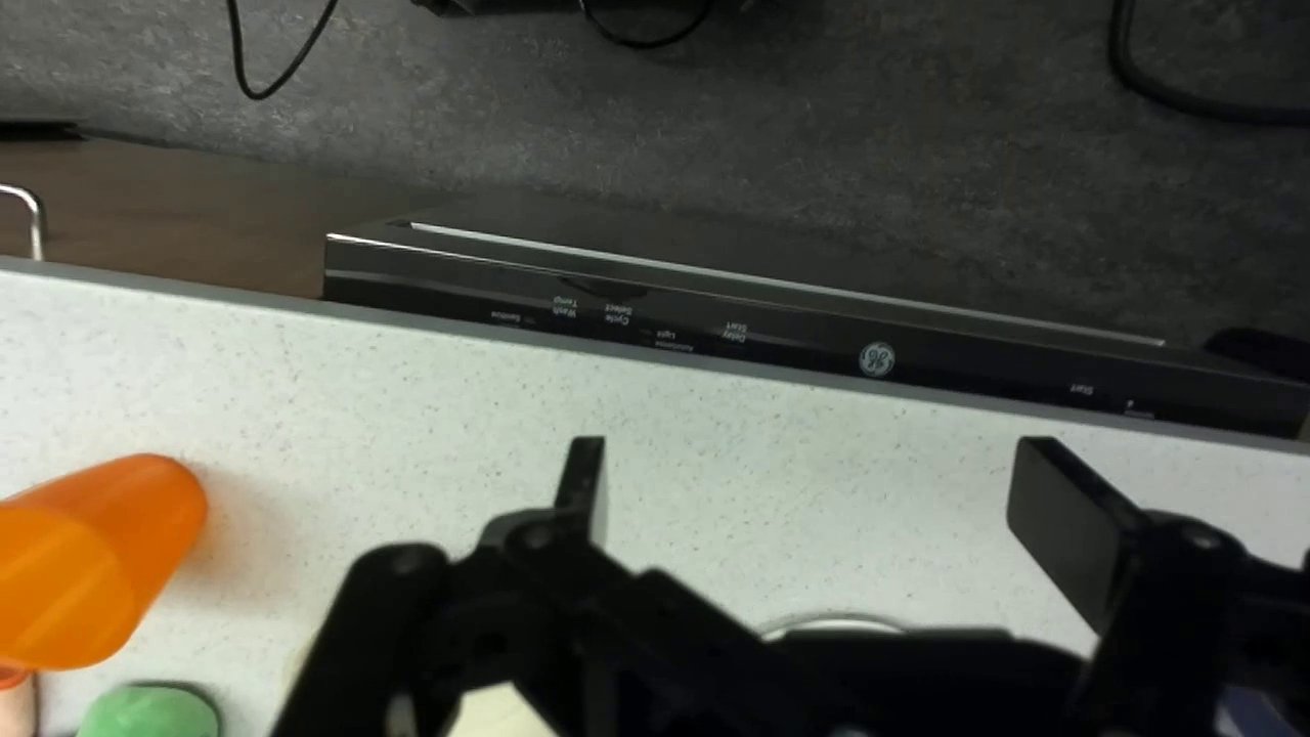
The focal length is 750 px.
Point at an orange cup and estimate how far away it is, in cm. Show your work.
Position in the image: (97, 528)
Edge pixels: (103, 464), (103, 659)
Apparent size = 659 - 464 = 195 px
Actual size ≈ 8.5 cm
Distance from the camera = focal length × actual size / apparent size = 750 × 8.5 / 195 = 32.7 cm
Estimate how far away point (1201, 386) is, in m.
0.449
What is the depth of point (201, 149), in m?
1.179
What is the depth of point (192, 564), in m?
0.392
